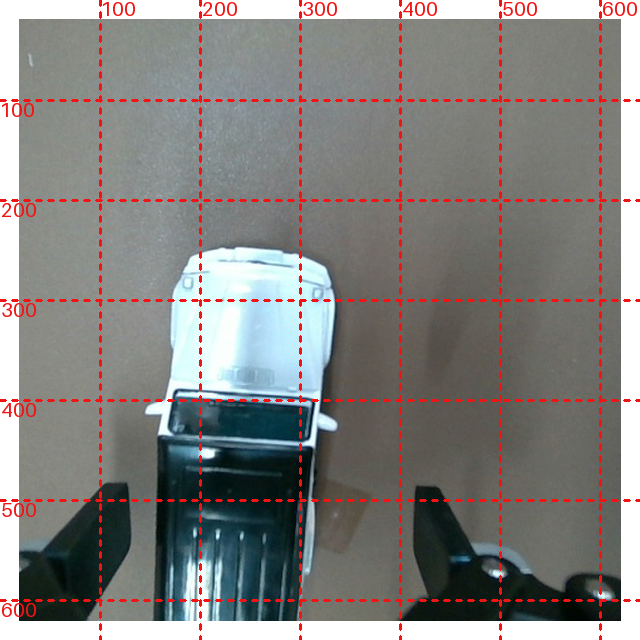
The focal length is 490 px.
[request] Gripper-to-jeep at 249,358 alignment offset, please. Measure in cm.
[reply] 0.7 centimetres to the left and 5.1 centimetres up
